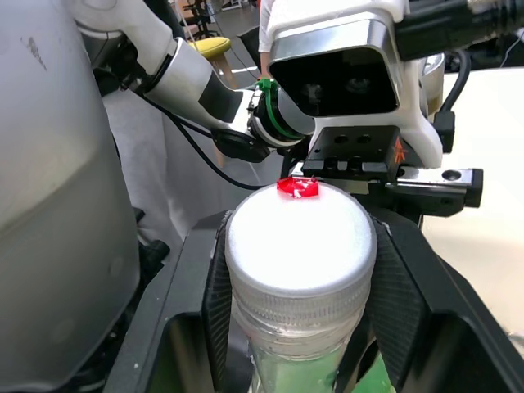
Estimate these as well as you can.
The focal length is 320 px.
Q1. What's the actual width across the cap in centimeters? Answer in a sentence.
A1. Width-wise, the cap comes in at 3.4 cm.

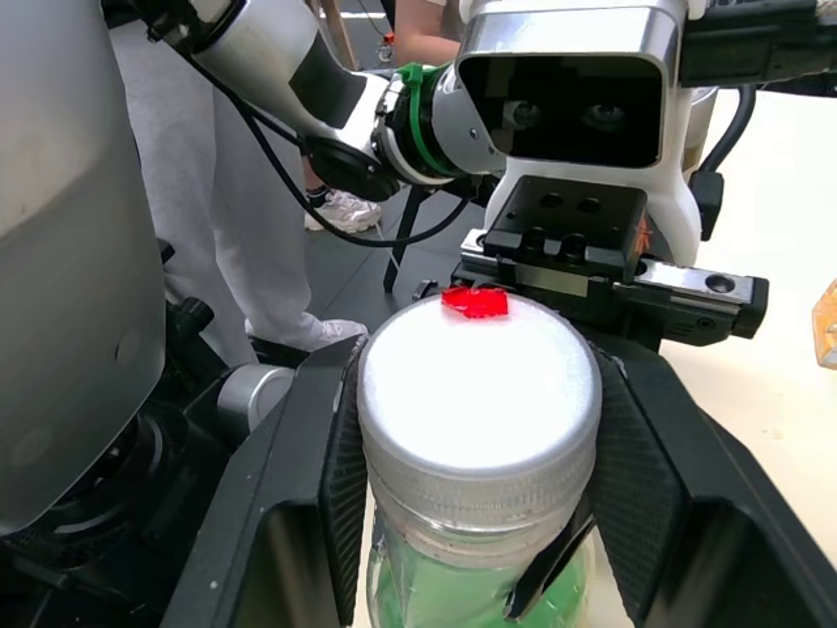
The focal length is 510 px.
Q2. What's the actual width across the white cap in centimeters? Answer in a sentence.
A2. Width-wise, the white cap comes in at 3.5 cm.

